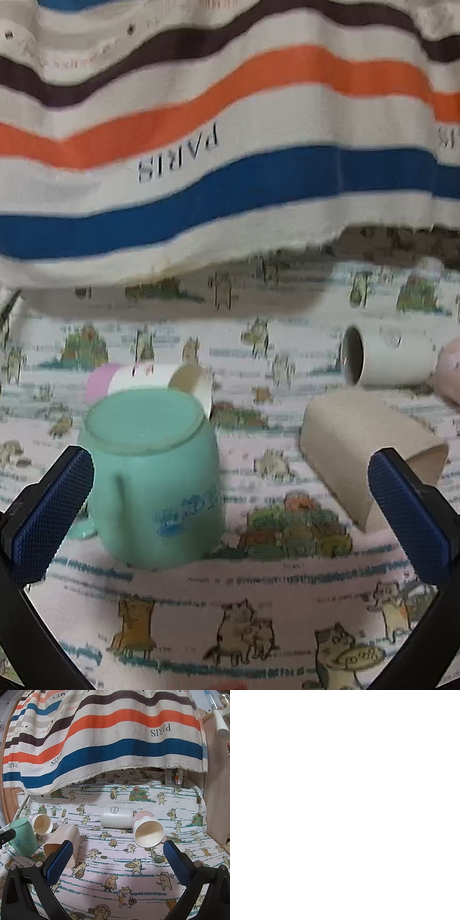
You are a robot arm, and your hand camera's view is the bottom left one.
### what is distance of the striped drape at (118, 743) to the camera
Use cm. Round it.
35 cm.

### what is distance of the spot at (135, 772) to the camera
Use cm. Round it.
56 cm.

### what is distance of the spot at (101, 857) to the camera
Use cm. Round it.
24 cm.

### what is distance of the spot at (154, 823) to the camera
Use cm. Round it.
27 cm.

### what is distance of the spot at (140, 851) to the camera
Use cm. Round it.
26 cm.

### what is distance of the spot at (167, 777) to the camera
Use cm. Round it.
41 cm.

